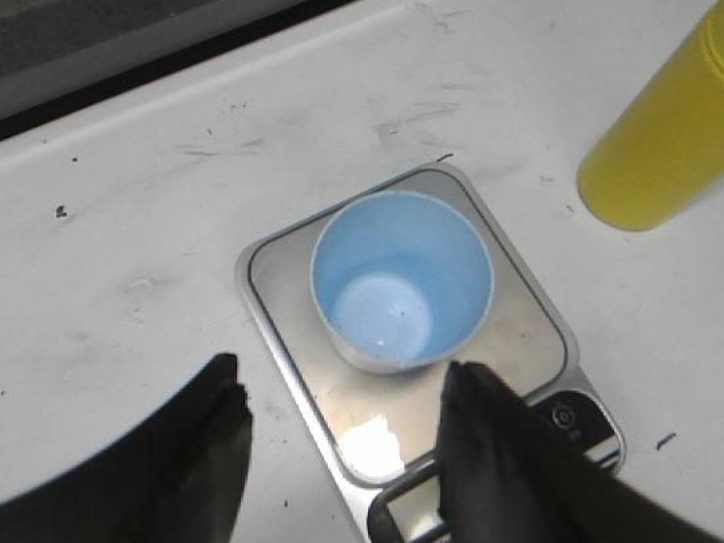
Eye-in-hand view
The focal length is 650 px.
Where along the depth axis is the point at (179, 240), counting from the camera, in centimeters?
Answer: 39.2 centimeters
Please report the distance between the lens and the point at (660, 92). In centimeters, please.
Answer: 32.6 centimeters
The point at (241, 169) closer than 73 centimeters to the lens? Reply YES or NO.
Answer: YES
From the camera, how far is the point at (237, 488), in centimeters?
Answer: 11.1 centimeters
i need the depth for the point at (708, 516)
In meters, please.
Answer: 0.362 meters
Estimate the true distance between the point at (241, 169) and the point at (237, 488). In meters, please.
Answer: 0.321 meters
